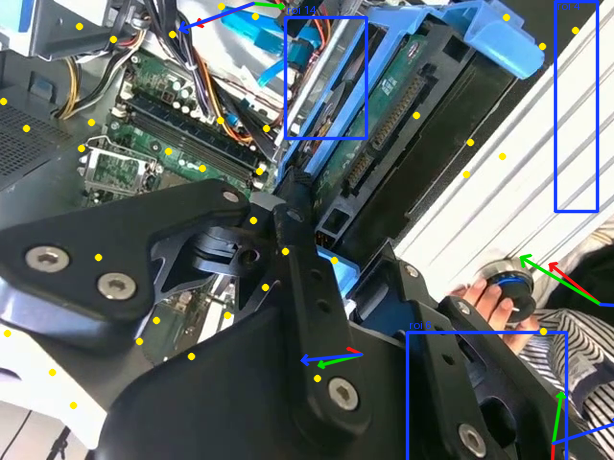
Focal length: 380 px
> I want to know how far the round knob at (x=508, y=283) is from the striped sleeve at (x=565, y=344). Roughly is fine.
37 centimetres
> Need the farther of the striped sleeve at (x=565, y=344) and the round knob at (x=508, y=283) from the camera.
the striped sleeve
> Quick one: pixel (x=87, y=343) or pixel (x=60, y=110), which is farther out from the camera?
pixel (x=60, y=110)
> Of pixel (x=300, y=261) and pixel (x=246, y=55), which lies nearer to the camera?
pixel (x=300, y=261)
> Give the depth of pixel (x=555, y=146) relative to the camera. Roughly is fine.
40 centimetres
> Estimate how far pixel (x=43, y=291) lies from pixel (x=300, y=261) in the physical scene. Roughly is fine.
5 centimetres
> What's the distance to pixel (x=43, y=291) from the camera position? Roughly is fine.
6 centimetres
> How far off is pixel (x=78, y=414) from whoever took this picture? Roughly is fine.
6 centimetres
